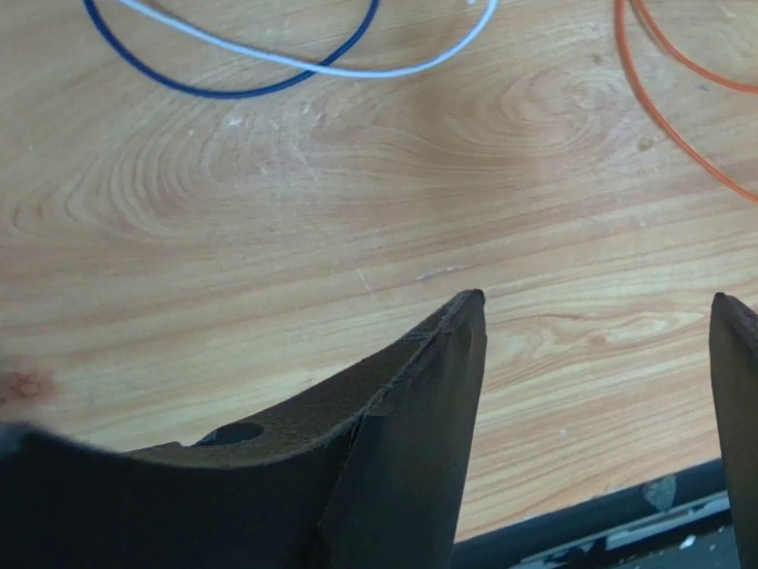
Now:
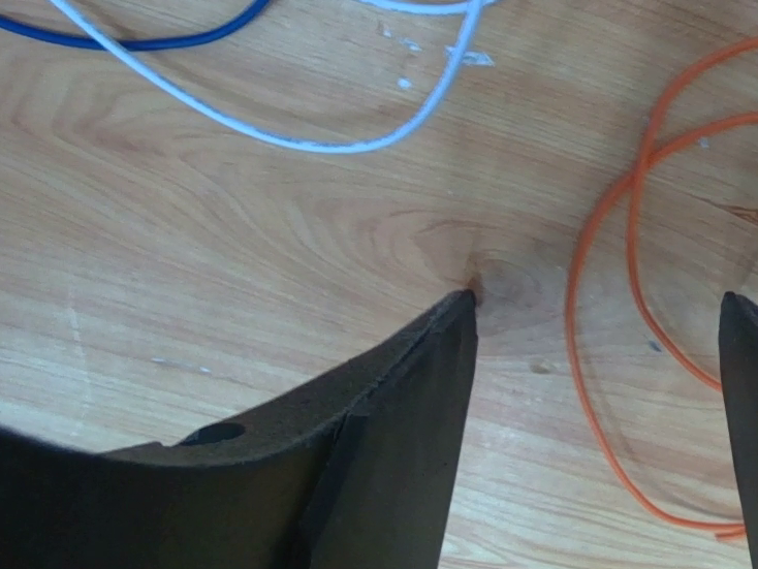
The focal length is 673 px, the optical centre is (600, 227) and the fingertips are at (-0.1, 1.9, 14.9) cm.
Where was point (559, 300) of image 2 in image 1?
[629, 90]
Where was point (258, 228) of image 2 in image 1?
[436, 145]
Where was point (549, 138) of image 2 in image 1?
out of view
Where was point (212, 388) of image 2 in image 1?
[460, 280]
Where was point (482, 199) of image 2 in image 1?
[550, 48]
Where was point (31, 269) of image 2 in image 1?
[325, 252]
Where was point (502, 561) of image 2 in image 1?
[702, 314]
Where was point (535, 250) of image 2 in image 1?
[598, 63]
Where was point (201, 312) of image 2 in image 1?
[430, 226]
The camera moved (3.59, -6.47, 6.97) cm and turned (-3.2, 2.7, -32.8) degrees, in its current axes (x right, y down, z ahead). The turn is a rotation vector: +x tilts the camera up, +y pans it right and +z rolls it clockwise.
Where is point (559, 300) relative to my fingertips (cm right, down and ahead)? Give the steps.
In image 1: (629, 90)
Lens distortion: small
Without the rotation = (629, 90) rotated by (3.2, -2.7, 32.8) degrees = (680, 82)
Parallax in y = 82 - 300 = -218 px
Pixels from centre = 82 - 227 = -145 px
Depth = (focal length × move down - pixels from centre × move ahead) / parallax = (673 × (-6.47) - (-145) × 6.97) / (-218) = (-4354.31 - (-1010.65)) / (-218) = -3343.66 / (-218) = 15.3 cm
Right of the camera = (x - centre x) × depth / focal length = (559 - 600) × 15.3 / 673 = -0.9 cm
Down from the camera = (y - centre y) × depth / focal length = (300 - 227) × 15.3 / 673 = 1.7 cm
Offset = (right, down, depth) - fingertips = (-0.9, 1.7, 15.3) - (-0.1, 1.9, 14.9) = (-0.8, -0.2, 0.4) cm
Would closing now pinch that exact spot? yes
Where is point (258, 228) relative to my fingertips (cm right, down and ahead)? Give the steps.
In image 1: (436, 145)
Lens distortion: small
Without the rotation = (436, 145) rotated by (3.2, -2.7, 32.8) degrees = (485, 21)
Parallax in x = 485 - 258 = 227 px
Pixels from centre = 485 - 600 = -115 px
Depth = (focal length × move right - pixels from centre × move ahead) / parallax = (673 × 3.59 - (-115) × 6.97) / 227 = (2416.07 - (-801.55)) / 227 = 3217.62 / 227 = 14.2 cm
Right of the camera = (x - centre x) × depth / focal length = (258 - 600) × 14.2 / 673 = -7.2 cm
Down from the camera = (y - centre y) × depth / focal length = (228 - 227) × 14.2 / 673 = 0.0 cm
Offset = (right, down, depth) - fingertips = (-7.2, 0.0, 14.2) - (-0.1, 1.9, 14.9) = (-7.1, -1.9, -0.7) cm
Would closing now pinch that exact spot? no
